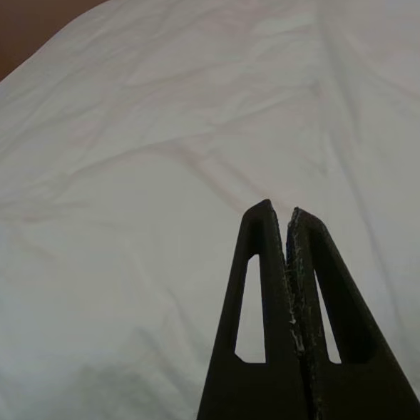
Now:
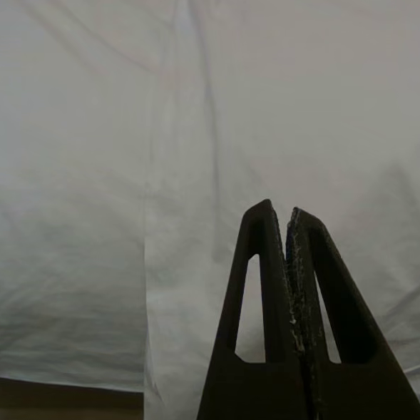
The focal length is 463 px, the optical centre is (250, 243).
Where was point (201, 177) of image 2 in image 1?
[386, 323]
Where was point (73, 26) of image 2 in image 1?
[250, 196]
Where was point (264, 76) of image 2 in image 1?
[418, 224]
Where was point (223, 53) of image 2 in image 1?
[377, 203]
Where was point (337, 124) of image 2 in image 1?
out of view
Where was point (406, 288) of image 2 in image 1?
out of view
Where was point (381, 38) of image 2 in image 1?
out of view
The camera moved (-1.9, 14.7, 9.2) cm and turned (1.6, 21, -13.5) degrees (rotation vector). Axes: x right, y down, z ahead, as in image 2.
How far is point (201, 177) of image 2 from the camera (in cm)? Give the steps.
In image 1: (386, 323)
Lens distortion: small
With the camera's turn undone = (386, 323) rotated by (-1.6, -21, 13.5) degrees = (191, 343)
Shift in y = 343 − 177 = 166 px
Pixels from centre = 343 − 243 = 100 px
Depth = (focal length × move down − pixels from centre × move ahead) ÷ shift = (463 × 14.7 − 100 × 9.2) ÷ 166 = (6806.1 − 920) ÷ 166 = 5886.1 ÷ 166 = 35.5 cm
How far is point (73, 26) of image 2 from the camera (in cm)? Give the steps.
In image 1: (250, 196)
Lens distortion: small
With the camera's turn undone = (250, 196) rotated by (-1.6, -21, 13.5) degrees = (85, 187)
Shift in y = 187 − 26 = 161 px
Pixels from centre = 187 − 243 = -56 px
Depth = (focal length × move down − pixels from centre × move ahead) ÷ shift = (463 × 14.7 − (-56) × 9.2) ÷ 161 = (6806.1 − (-515.2)) ÷ 161 = 7321.3 ÷ 161 = 45.5 cm
